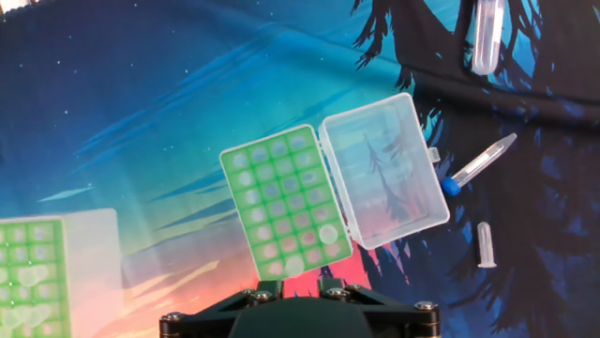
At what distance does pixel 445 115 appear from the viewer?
0.505 m

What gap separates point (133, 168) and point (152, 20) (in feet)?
0.570

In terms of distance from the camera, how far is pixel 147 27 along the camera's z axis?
1.624 ft

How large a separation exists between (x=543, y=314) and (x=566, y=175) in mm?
170

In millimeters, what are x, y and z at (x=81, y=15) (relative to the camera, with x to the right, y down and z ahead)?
(-258, -185, 492)

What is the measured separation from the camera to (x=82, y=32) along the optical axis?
0.493 meters

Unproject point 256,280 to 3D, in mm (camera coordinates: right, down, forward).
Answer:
(-57, 125, 504)

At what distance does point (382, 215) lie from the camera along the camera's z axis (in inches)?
19.96

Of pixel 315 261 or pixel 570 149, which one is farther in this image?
pixel 570 149

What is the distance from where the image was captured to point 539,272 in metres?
0.514

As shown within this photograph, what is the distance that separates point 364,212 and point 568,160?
254 mm

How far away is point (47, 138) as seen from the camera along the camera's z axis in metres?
0.494

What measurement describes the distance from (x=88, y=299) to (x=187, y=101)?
0.241m

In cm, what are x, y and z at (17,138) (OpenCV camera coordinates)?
(-33.3, -4.3, 49.3)

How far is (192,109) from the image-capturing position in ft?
1.636

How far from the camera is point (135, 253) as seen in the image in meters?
0.500

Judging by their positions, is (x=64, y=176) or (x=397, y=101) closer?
(x=397, y=101)

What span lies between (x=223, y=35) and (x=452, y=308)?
42.4 centimetres

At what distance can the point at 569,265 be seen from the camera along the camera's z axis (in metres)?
0.515

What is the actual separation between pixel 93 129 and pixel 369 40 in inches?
13.39

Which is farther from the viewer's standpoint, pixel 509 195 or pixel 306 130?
pixel 509 195
